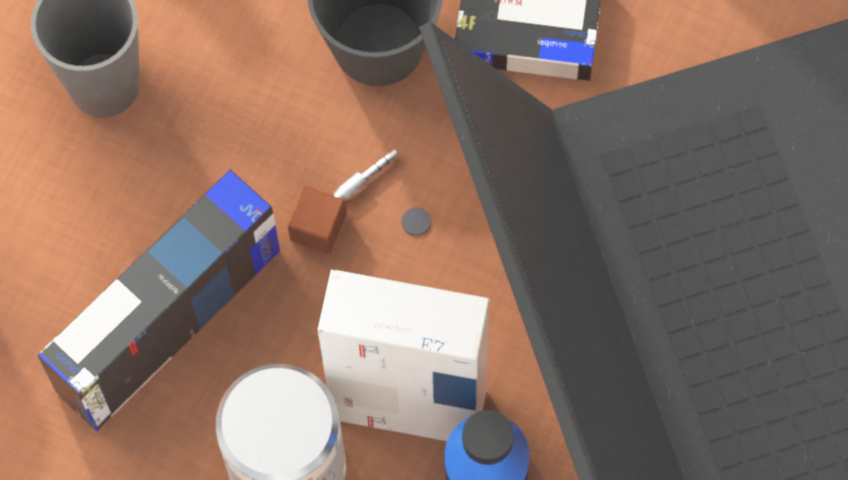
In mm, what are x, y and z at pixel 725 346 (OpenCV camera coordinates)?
(193, 68, 1721)

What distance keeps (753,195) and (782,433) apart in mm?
162

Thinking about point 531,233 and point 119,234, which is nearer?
point 531,233

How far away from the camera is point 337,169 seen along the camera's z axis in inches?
70.03

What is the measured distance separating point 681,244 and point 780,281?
6.8 cm

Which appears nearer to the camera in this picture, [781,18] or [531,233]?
[531,233]

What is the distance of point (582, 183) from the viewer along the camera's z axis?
1.760m

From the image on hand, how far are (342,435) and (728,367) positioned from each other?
0.822 feet

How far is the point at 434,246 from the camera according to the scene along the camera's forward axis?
1760 millimetres

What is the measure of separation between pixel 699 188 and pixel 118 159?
1.262 ft

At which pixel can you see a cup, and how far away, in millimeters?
[88,45], 1791 millimeters

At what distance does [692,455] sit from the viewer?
66.80 inches

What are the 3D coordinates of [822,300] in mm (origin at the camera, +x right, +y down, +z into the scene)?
(257, 39, 1730)

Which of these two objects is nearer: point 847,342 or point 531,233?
point 531,233

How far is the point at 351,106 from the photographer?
1.794m

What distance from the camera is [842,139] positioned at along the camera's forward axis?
1.768 metres

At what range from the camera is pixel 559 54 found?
1.778 metres

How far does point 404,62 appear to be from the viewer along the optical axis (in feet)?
5.756
